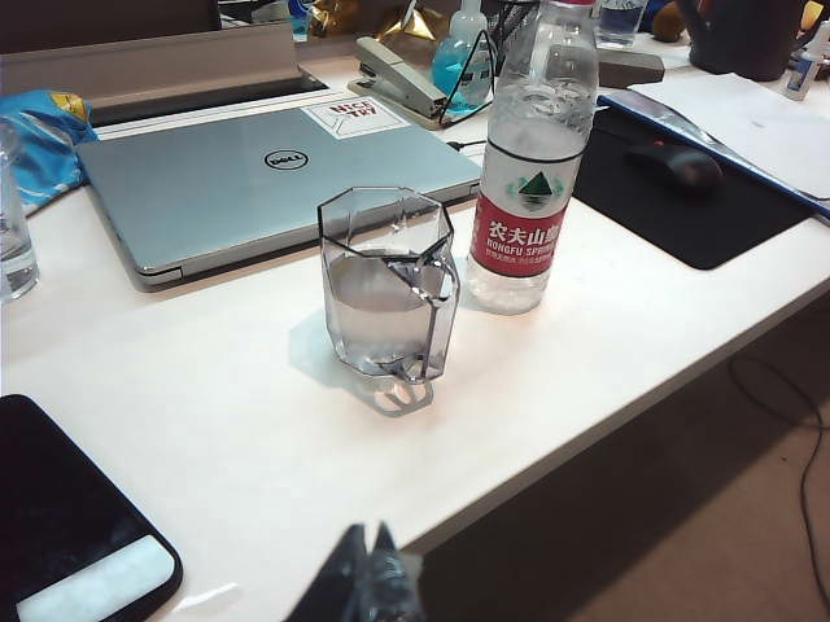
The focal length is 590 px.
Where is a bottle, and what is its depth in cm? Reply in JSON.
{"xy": [546, 91], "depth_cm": 34.3}
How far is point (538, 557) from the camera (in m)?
1.112
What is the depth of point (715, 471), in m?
1.290
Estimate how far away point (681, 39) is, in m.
1.030
